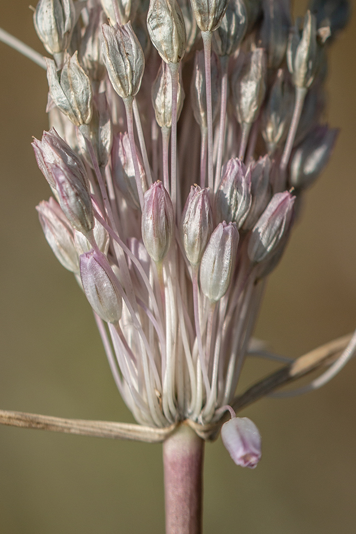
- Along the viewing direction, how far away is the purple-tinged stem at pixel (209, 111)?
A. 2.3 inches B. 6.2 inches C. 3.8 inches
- A. 2.3 inches
